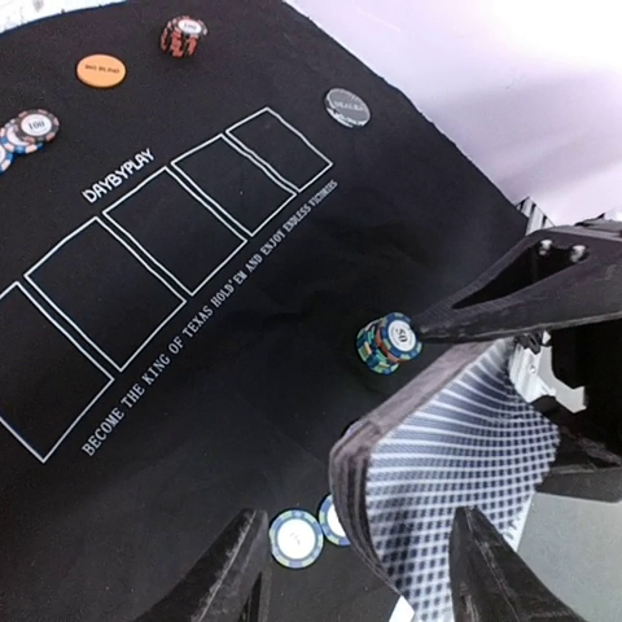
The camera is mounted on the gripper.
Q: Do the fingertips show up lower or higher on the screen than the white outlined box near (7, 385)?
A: lower
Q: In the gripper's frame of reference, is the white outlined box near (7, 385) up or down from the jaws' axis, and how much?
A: down: 0.043m
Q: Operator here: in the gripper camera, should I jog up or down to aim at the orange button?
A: up
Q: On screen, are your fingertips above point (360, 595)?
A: yes
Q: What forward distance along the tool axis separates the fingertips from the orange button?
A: 0.328m
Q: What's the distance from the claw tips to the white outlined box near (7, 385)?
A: 0.237m
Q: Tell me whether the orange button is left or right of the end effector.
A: left
